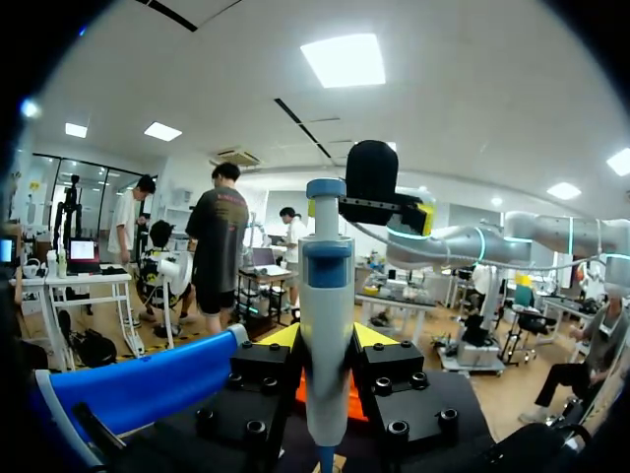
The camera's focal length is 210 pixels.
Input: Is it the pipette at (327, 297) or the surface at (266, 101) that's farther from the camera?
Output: the surface at (266, 101)
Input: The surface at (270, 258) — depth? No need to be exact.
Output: 2.4 m
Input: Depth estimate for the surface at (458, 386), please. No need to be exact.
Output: 0.5 m
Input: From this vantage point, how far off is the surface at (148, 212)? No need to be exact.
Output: 3.8 m
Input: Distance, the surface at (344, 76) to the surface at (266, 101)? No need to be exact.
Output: 1.0 m
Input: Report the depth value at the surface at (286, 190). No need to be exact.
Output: 6.0 m
